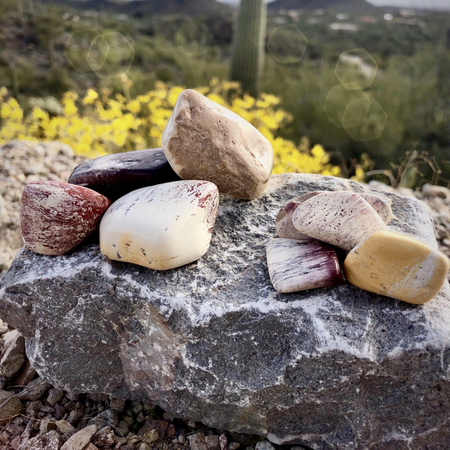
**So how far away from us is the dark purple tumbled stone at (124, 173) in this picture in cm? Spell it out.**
Twenty-eight centimetres.

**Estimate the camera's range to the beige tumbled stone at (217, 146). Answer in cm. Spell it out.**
Twenty-seven centimetres.

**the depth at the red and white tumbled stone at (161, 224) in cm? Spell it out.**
Twenty-five centimetres.

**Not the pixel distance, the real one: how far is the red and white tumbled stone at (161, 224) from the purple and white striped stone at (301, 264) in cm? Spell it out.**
Six centimetres.

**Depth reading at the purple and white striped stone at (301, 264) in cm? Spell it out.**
Twenty-four centimetres.

